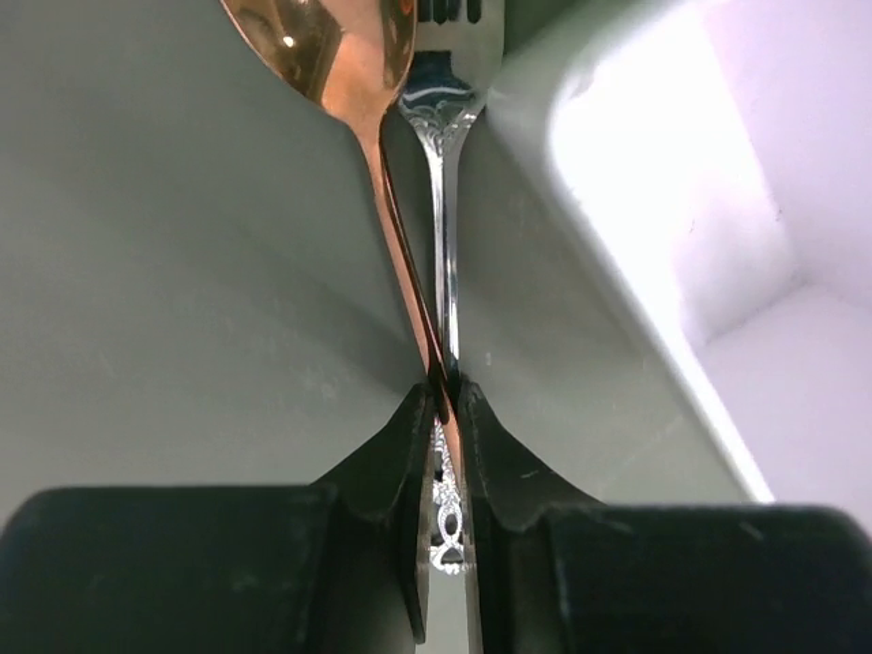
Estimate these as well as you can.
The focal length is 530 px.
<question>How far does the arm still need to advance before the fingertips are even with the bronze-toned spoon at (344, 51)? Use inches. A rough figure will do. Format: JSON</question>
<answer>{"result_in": 1}</answer>
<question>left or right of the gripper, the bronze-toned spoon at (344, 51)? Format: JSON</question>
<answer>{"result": "left"}</answer>
